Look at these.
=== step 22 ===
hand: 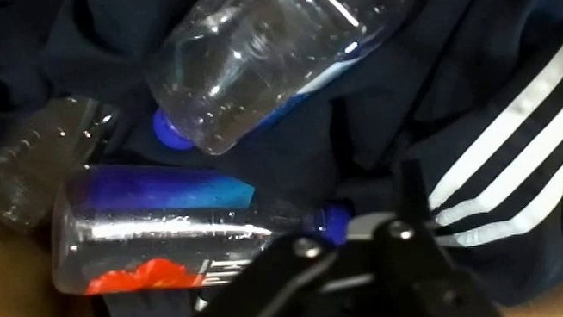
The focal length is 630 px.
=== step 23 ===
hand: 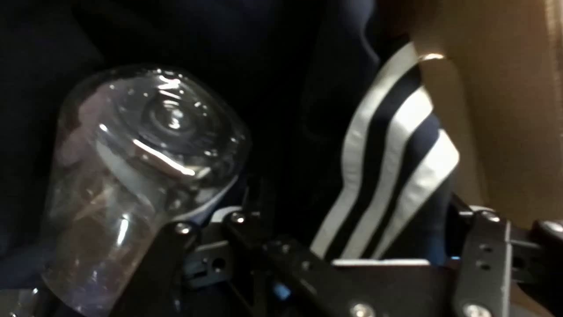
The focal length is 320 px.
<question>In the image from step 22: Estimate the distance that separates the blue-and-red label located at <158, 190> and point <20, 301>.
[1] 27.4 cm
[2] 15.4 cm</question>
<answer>2</answer>
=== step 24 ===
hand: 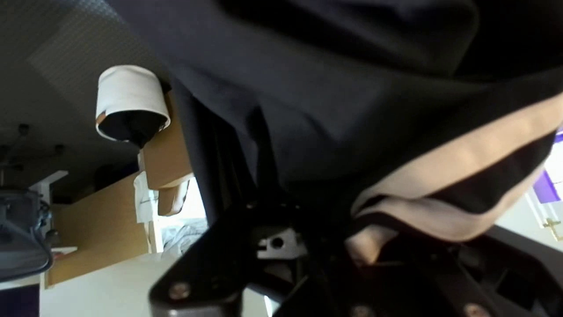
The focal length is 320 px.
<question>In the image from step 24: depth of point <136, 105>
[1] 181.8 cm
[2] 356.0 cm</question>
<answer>1</answer>
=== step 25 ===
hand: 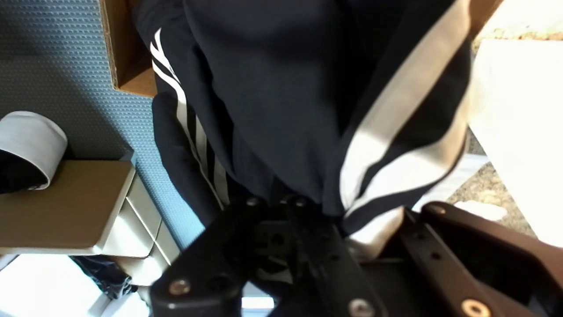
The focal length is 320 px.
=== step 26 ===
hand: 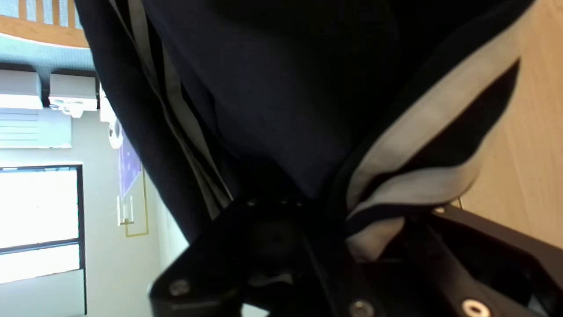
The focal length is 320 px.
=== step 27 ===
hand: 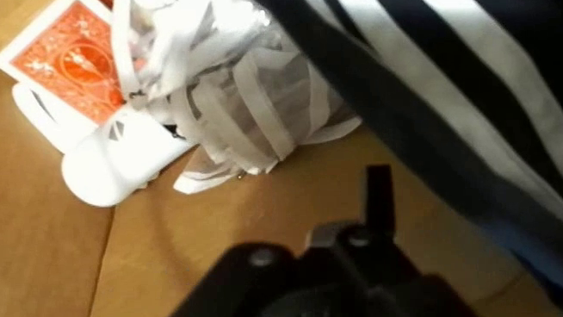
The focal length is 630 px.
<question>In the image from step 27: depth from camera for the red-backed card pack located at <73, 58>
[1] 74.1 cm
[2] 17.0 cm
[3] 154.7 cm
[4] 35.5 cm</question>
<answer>4</answer>
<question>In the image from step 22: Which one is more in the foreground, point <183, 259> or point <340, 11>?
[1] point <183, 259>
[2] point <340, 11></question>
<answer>2</answer>
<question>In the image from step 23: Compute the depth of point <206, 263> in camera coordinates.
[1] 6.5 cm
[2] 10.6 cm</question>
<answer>2</answer>
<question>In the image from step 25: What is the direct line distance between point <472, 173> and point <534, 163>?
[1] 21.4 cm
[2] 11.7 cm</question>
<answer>1</answer>
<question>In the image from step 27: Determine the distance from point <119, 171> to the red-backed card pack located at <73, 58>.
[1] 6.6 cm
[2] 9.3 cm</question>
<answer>1</answer>
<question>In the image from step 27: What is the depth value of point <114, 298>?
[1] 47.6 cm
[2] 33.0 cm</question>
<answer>2</answer>
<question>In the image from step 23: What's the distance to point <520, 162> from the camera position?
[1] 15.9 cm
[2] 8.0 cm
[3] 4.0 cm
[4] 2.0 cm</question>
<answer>1</answer>
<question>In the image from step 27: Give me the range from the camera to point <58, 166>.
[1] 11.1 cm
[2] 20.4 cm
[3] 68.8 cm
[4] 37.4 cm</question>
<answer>4</answer>
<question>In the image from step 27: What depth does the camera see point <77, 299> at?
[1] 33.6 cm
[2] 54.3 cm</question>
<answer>1</answer>
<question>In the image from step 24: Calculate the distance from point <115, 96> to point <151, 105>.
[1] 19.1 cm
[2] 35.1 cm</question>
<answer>1</answer>
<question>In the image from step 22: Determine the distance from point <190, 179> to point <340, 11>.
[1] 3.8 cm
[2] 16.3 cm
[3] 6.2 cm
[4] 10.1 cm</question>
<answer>2</answer>
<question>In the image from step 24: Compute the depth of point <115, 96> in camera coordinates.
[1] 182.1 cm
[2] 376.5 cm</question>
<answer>1</answer>
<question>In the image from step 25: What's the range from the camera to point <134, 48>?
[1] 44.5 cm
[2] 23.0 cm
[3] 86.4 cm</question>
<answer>1</answer>
